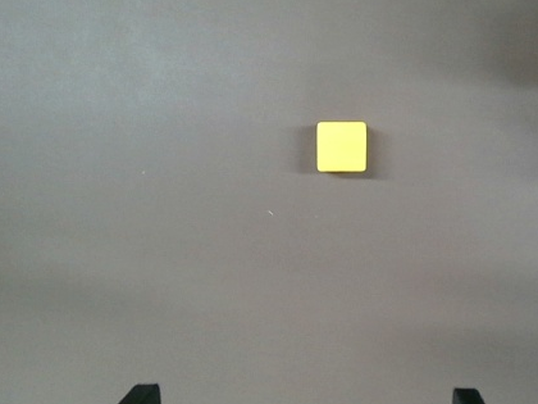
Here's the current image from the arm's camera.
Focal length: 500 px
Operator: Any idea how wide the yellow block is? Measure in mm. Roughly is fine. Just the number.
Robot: 49
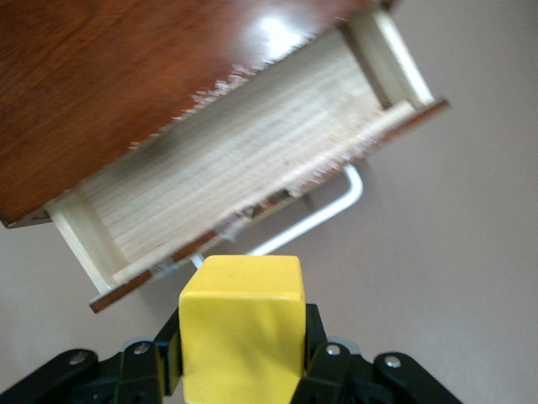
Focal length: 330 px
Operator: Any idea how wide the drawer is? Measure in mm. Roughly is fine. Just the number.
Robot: 104
